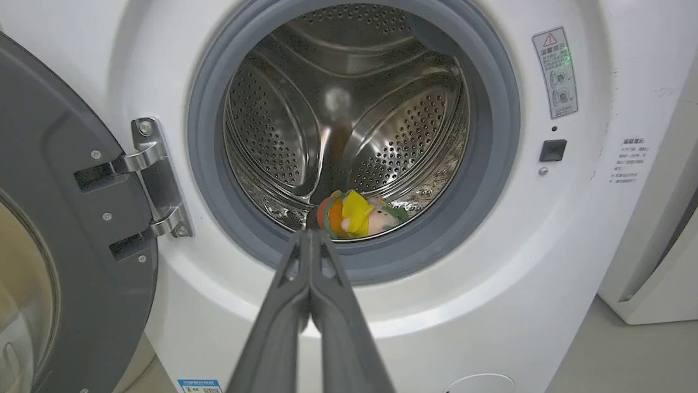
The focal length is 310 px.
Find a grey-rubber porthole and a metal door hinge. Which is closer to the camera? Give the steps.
Grey-rubber porthole: pixel (385, 258), depth ~ 40.5 cm
Metal door hinge: pixel (148, 163), depth ~ 31.1 cm
Compare the depths: 31.1 < 40.5
Answer: metal door hinge
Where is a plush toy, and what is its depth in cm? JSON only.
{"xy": [354, 217], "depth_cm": 56.1}
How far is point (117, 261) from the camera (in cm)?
30.5
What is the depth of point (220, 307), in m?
0.41
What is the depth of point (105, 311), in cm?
31.3
